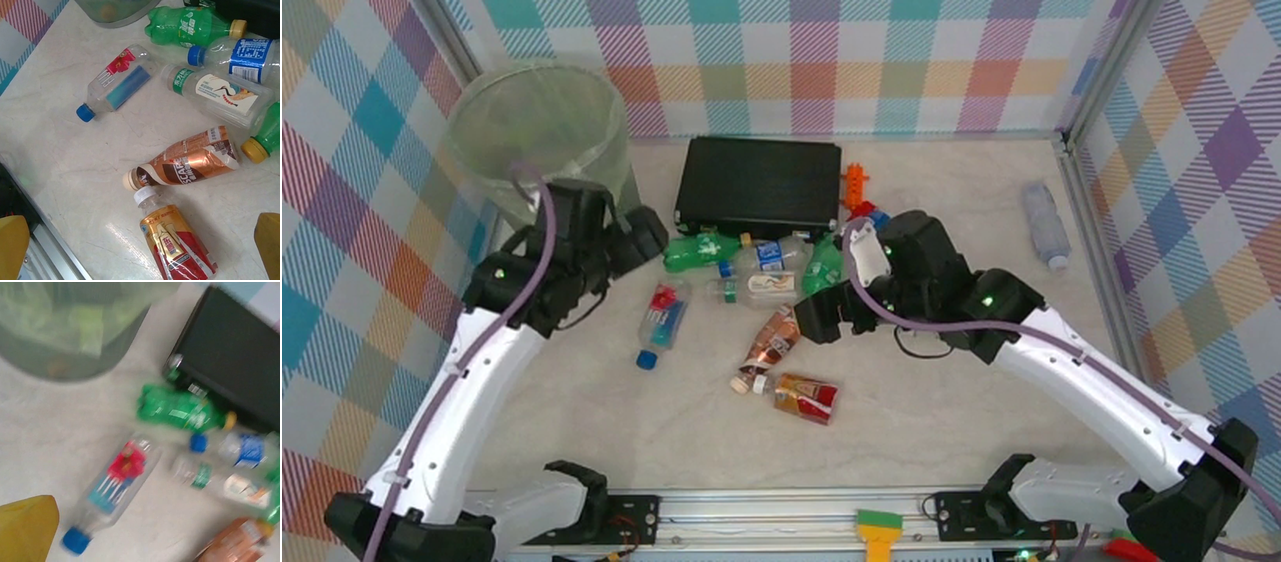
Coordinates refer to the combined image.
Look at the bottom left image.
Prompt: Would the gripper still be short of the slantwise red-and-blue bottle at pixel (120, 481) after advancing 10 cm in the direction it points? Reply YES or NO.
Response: YES.

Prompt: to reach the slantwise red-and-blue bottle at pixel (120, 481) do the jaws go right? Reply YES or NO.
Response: NO.

